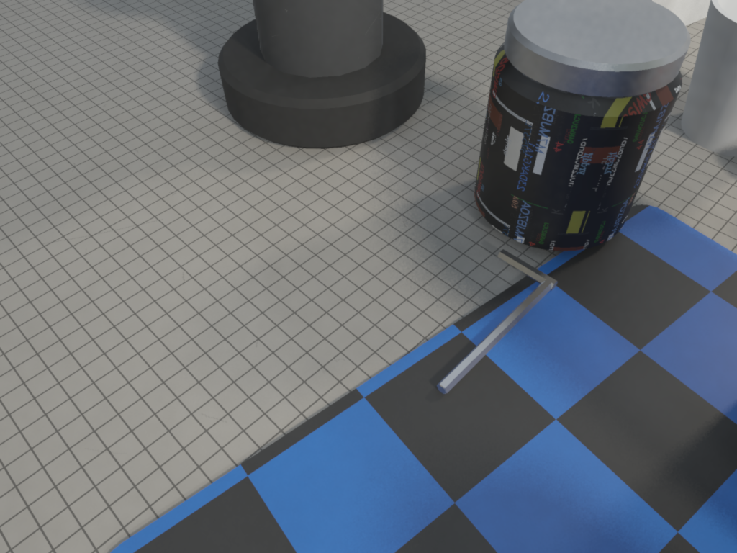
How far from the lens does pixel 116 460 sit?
0.761 feet

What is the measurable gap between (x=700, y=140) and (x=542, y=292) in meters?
0.175

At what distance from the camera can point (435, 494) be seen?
0.720 feet

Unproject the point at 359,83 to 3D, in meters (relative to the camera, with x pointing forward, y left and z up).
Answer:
(0.354, 0.005, 0.117)

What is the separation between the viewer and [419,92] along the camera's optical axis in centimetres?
38.2

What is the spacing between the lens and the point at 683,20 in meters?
0.466

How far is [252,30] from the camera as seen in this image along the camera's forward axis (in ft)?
1.320

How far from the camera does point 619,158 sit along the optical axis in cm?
25.4

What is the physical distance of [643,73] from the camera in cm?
22.8

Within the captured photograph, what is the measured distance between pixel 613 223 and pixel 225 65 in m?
0.251

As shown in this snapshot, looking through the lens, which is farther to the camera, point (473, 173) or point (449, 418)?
point (473, 173)

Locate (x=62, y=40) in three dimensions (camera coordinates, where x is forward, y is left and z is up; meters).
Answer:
(0.472, 0.247, 0.190)

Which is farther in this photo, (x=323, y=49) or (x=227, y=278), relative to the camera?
(x=323, y=49)

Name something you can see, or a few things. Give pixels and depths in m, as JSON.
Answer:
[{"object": "hex key", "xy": [504, 324], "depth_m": 0.266}]

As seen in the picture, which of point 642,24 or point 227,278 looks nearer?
point 642,24

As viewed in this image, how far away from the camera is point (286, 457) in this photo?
0.230 metres

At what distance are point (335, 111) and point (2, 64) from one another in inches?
11.28

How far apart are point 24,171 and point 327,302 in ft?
0.714
